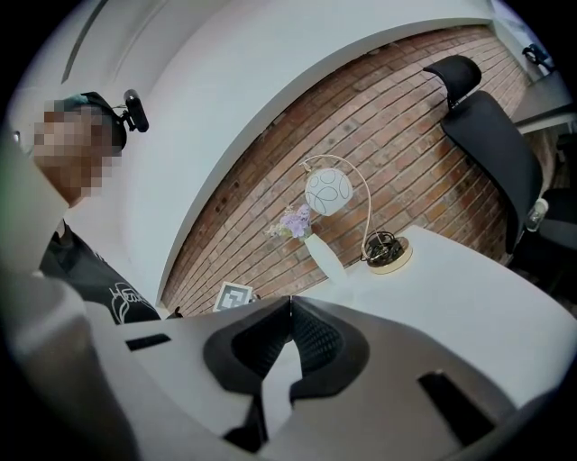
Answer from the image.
How far off is point (371, 266) from whoever took this picture?
38.3 cm

please estimate depth for point (253, 263)
72.6 cm

which is deeper point (301, 345) or point (356, 178)
point (356, 178)

which one closer to camera, point (403, 211) or point (334, 174)?
point (334, 174)

How far is point (215, 254) from me, looking through this camera?
82.5 cm

